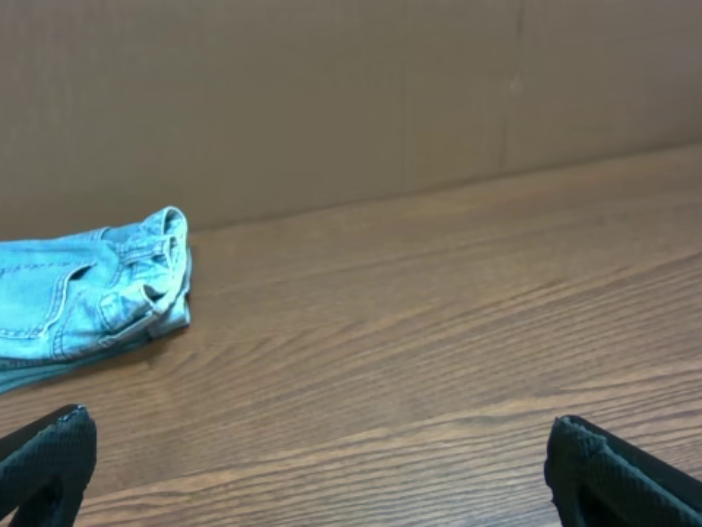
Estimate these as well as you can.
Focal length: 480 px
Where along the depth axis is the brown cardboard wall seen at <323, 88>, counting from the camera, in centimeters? 54.8 centimeters
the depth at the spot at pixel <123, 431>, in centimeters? 32.0 centimeters
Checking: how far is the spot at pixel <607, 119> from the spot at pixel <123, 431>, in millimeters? 692 millimeters
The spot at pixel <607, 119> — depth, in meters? 0.668 meters
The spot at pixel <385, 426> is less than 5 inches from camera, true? No
